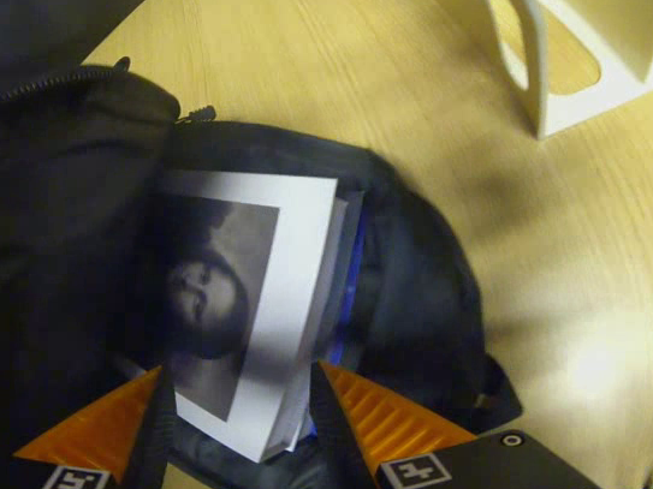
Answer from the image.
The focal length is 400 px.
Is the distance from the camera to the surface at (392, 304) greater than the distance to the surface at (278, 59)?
No
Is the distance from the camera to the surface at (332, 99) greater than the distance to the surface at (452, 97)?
Yes
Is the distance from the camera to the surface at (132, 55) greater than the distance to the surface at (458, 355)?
Yes
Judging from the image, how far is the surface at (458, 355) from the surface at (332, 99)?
20.1 cm
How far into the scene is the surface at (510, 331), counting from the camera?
18.3 cm
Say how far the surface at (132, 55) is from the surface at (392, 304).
49.0 cm
